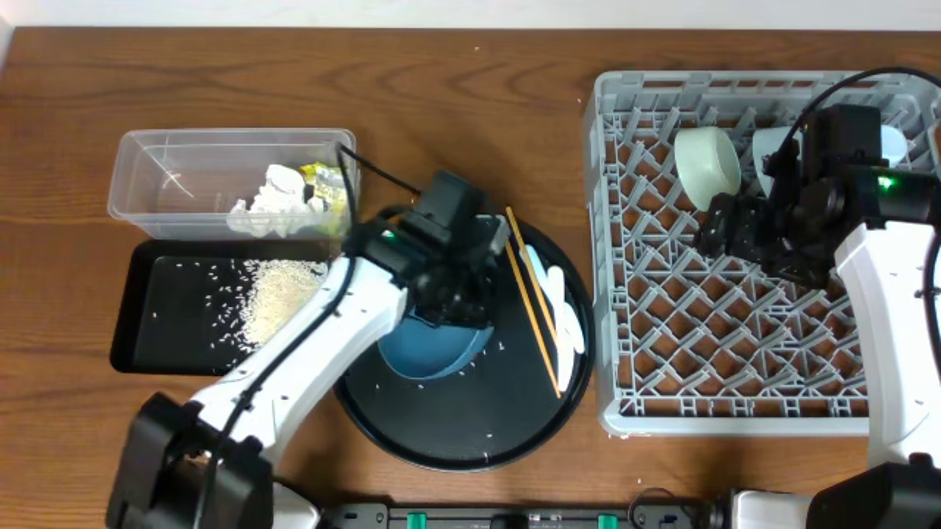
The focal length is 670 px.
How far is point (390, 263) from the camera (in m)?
0.55
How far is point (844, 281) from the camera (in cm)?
51.3
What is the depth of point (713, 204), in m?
0.70
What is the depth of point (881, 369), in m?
0.46
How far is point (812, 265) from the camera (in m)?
0.68
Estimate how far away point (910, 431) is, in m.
0.41
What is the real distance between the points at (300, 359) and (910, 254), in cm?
43.5
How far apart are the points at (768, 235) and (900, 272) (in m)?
0.19
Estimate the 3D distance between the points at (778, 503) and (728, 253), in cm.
23.8
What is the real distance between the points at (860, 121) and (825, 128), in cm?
2.9
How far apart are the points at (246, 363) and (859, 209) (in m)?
0.45
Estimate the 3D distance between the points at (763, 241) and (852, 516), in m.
0.30
